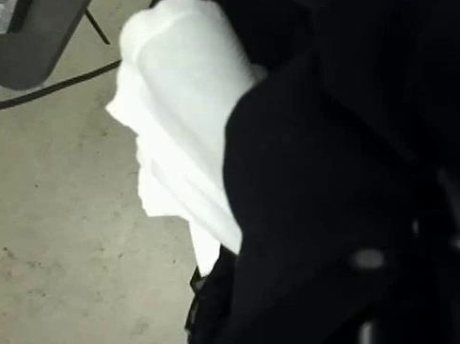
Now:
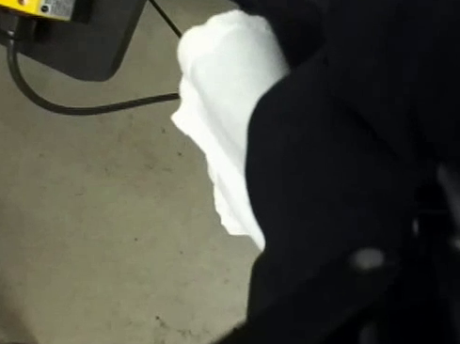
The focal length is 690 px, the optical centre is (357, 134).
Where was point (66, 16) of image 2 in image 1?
[3, 30]
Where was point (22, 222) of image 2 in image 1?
out of view
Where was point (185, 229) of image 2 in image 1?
[43, 163]
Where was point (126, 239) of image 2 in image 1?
out of view
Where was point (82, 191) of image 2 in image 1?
out of view
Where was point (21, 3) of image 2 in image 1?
out of view
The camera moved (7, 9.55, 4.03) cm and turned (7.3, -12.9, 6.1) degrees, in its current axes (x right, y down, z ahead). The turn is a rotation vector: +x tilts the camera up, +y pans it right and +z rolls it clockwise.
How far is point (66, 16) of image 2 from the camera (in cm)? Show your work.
Match in image 1: (3, 30)
Lens distortion: small
With the camera's turn undone = (3, 30) rotated by (-7.3, 12.9, -6.1) degrees = (180, 151)
Disparity in y = 151 - 16 = 135 px
Pixels from centre = 151 - 134 = 17 px
Depth = (focal length * move down - pixels from centre * move ahead) / disparity = (690 * 9.55 - 17 * 4.03) / 135 = (6589.5 - 68.51) / 135 = 6520.99 / 135 = 48.3 cm
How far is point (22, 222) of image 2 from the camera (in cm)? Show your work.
Match in image 1: out of view, so can't triangulate
Depth by eye ~ 154.8 cm
